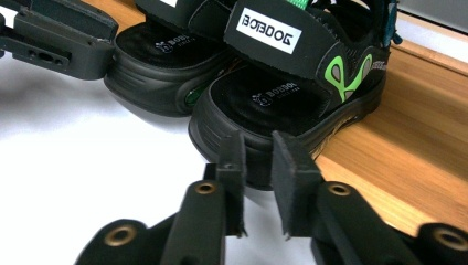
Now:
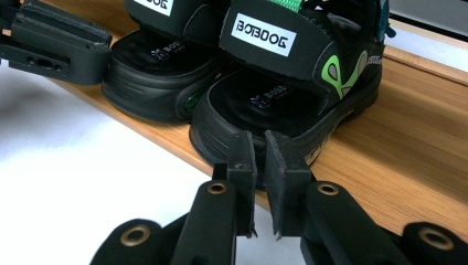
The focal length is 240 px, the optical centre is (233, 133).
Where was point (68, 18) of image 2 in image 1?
moved
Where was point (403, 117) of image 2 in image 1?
[415, 105]
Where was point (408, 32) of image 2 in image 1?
[426, 29]
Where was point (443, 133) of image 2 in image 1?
[452, 121]
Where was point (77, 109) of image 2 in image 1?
hidden
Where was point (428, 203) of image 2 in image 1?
[434, 178]
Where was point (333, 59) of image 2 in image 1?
moved
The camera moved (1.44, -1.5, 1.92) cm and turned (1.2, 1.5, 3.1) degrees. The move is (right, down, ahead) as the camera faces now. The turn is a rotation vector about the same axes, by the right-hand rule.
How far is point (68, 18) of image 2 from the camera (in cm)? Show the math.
Same point in image 1: it moved, so can't triangulate
Depth ≈ 11.6 cm
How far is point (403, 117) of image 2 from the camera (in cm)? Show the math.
Same point in image 1: (415, 105)
Lens distortion: small
Corrected for the turn = (415, 105) rotated by (-1.2, -1.5, -3.1) degrees = (403, 101)
Disparity in y = 101 - 117 = -16 px
Pixels from centre = 101 - 133 = -32 px
Depth = (focal length * move down - pixels from centre * move ahead) / disparity = (240 * (-1.5) - (-32) * 1.92) / (-16) = (-360 - (-61.44)) / (-16) = -298.56 / (-16) = 18.7 cm
